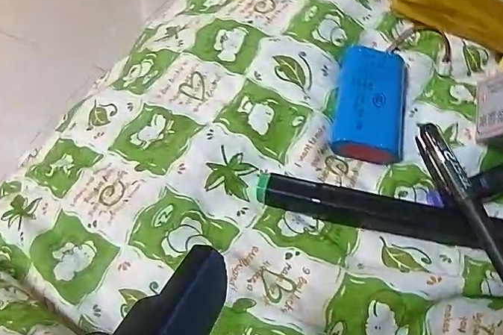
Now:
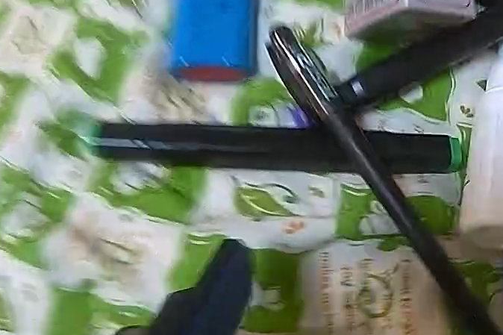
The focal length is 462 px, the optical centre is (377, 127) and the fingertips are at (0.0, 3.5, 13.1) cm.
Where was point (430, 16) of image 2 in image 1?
out of view
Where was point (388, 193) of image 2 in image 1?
out of view
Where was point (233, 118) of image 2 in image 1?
[381, 191]
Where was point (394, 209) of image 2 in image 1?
out of view
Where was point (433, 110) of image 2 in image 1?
out of view
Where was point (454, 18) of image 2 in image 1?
out of view
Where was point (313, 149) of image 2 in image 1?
[446, 225]
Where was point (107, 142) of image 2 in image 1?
[274, 192]
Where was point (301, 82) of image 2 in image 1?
[444, 172]
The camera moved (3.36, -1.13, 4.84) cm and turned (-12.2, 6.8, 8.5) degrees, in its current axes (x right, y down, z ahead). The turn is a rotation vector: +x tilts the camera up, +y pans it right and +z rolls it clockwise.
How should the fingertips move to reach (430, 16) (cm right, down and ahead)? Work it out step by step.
In image 1: out of view, so can't triangulate
Depth by eye ≈ 16.7 cm
Right of the camera = (x − centre x) × depth / focal length = (430 − 377) × 16.7 / 462 = 1.9 cm
Down from the camera = (y − centre y) × depth / focal length = (16 − 127) × 16.7 / 462 = -4.0 cm
From the fingertips = (right, down, depth) − fingertips = (1.9, -4.0, 16.7) − (0.0, 3.5, 13.1) = (1.9, -7.5, 3.6) cm
Between the fingers? no
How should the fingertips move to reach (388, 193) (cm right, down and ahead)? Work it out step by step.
In image 1: out of view, so can't triangulate
Depth by eye ≈ 15.5 cm
Right of the camera = (x − centre x) × depth / focal length = (388 − 377) × 15.5 / 462 = 0.4 cm
Down from the camera = (y − centre y) × depth / focal length = (193 − 127) × 15.5 / 462 = 2.2 cm
From the fingertips = (right, down, depth) − fingertips = (0.4, 2.2, 15.5) − (0.0, 3.5, 13.1) = (0.4, -1.3, 2.4) cm
Between the fingers? no
